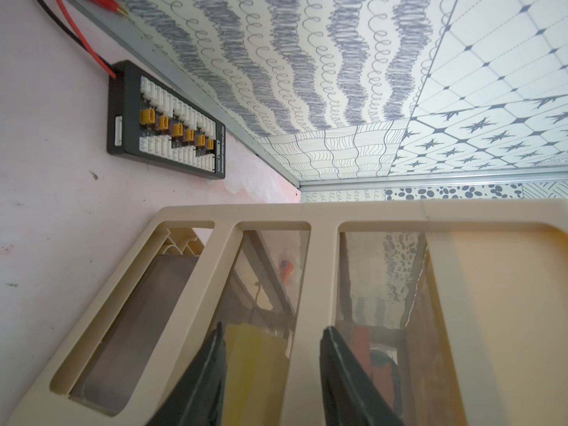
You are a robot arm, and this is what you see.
Q1. Let me check the distance from pixel x=150, y=98 to pixel x=192, y=312. I need it in inches. Roughly is fine. Tell me briefly.
A1. Close to 7 inches.

Q2. Please report the distance between the lens and pixel x=192, y=312. I need it in inches. Roughly is fine. Tell me briefly.
A2. About 5 inches from the camera.

Q3. Give an estimate of the distance between pixel x=265, y=131 and pixel x=484, y=212. I need it in inches. Roughly is fine. Tell me briefly.
A3. I get 14 inches.

Q4. Can you tell how far pixel x=57, y=18 is from the camera, in inches? Roughly is fine. Tell me briefly.
A4. I'd estimate 6 inches.

Q5. From this vantage point, how far off is pixel x=265, y=131, in inches? Roughly is fine. Tell me briefly.
A5. Maybe 17 inches.

Q6. Compute the depth of pixel x=535, y=44 in camera coordinates. I need it in inches. Roughly is fine. Tell me briefly.
A6. Its depth is about 10 inches.

Q7. Is pixel x=150, y=98 farther from the camera than pixel x=484, y=212? Reply YES or NO.
A7. YES

